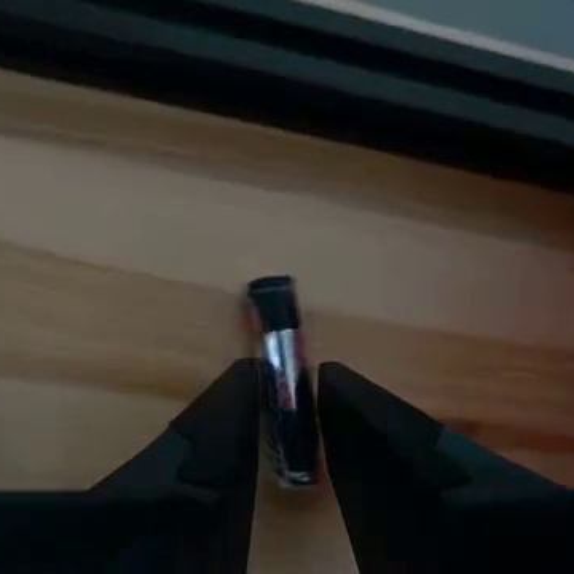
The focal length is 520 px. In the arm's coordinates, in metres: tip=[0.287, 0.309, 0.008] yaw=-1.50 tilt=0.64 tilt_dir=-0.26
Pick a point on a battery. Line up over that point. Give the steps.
Battery: pixel (279, 359)
Going straight down, the gripper lands at: (285, 381)
Error right in the image ≈ -0.003 m
Error up in the image ≈ 0.004 m
Image right, in the arm's axes = (cos(yaw), sin(yaw)) = (cos(-1.50), sin(-1.50)) = (0.071, -0.997)
Image up, in the arm's axes = (-sin(yaw), cos(yaw)) = (0.997, 0.071)
Move = error right × image right + error up × image up = -0.003 × (0.071, -0.997) + 0.004 × (0.997, 0.071) = (0.004, 0.003) m
Goal = tip + move = (0.287, 0.309) + (0.004, 0.003) = (0.291, 0.312) m
Length of the move = √(0.004² + 0.003²) = 0.005 m
Lined up to begin with (within 0.02 m)? 0.005 < 0.02, so yes
